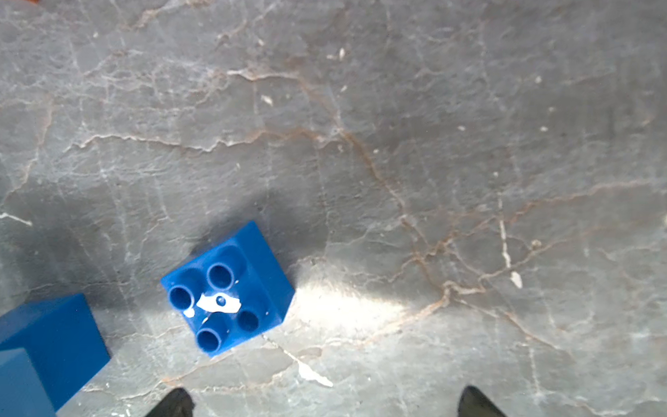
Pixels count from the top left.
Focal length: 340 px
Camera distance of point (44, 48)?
It's 11.6 centimetres away.
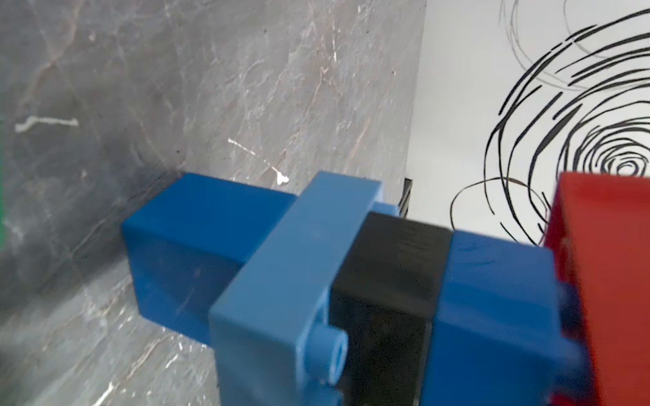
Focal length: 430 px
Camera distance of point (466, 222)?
It's 69.7 centimetres away.
